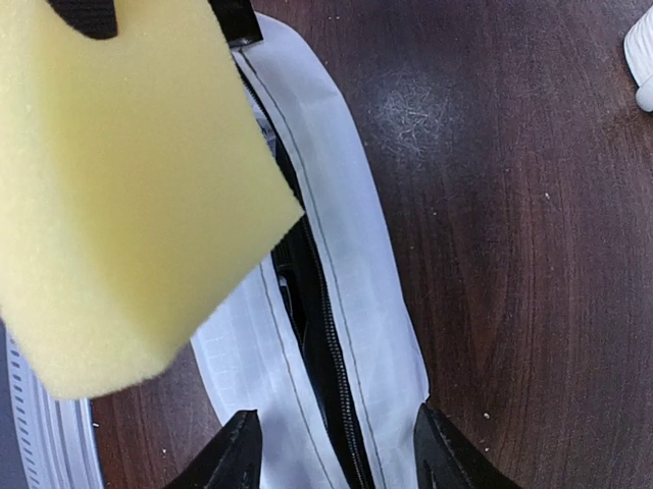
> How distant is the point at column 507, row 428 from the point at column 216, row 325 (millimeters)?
165 mm
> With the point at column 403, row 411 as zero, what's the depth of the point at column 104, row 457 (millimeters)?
96 mm
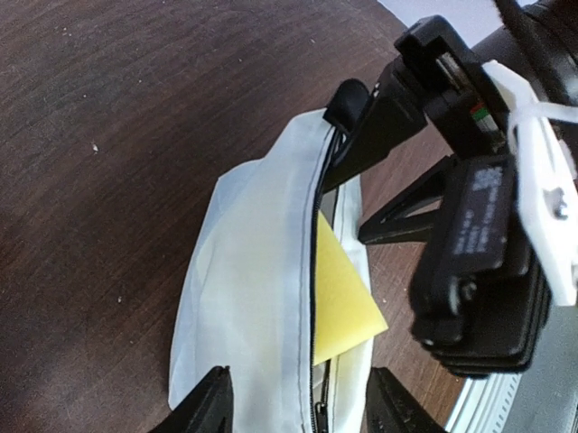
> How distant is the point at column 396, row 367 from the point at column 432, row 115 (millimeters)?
224 mm
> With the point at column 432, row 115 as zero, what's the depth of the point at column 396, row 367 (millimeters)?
144 mm
